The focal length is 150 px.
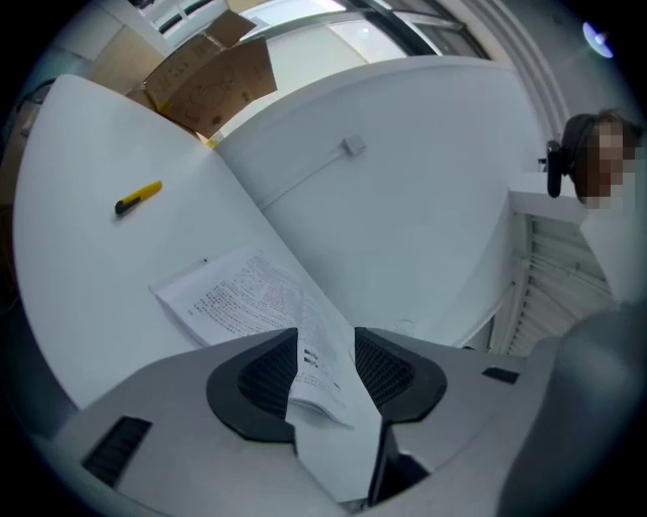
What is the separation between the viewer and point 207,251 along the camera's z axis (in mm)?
195

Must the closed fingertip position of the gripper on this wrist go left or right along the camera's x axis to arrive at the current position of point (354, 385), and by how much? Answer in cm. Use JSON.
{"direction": "right", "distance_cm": 6.2}

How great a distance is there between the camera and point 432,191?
2.232ft

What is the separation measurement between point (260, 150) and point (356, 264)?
0.684 m

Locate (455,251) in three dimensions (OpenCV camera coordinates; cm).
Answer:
(83.2, -3.4, 81.2)

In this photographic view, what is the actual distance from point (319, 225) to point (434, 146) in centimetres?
75.4

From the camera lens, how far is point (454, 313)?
3.290 ft

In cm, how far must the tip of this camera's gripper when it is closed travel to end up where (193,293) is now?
15.9

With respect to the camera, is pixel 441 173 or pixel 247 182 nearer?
pixel 247 182

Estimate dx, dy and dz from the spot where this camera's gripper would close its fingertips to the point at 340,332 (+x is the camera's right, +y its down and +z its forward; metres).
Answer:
(0.040, 0.205, 0.378)

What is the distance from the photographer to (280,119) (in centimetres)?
51.0

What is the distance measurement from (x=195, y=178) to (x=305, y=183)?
0.439 meters

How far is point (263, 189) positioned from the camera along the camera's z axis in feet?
1.966

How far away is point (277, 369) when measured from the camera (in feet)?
0.239

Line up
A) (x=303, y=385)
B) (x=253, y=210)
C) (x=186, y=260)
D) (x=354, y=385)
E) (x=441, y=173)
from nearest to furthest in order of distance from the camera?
(x=186, y=260) < (x=303, y=385) < (x=354, y=385) < (x=253, y=210) < (x=441, y=173)

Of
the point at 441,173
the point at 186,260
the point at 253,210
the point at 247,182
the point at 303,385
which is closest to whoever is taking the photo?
the point at 186,260

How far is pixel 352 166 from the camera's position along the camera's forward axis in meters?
0.614

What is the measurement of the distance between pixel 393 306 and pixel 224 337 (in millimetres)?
929

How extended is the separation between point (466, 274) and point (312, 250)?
43.99 inches

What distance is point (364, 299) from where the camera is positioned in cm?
82.6

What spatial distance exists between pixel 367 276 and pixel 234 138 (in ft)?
2.991

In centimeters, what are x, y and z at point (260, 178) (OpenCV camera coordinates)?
(-28.1, -33.9, 58.3)

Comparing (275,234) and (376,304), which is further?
(376,304)

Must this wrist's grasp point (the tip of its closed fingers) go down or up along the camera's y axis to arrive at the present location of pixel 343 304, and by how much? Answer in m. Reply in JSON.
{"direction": "down", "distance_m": 0.207}

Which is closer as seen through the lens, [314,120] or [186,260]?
[186,260]

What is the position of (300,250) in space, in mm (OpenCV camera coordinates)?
(-117, -29, 701)

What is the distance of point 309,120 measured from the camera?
1.735ft
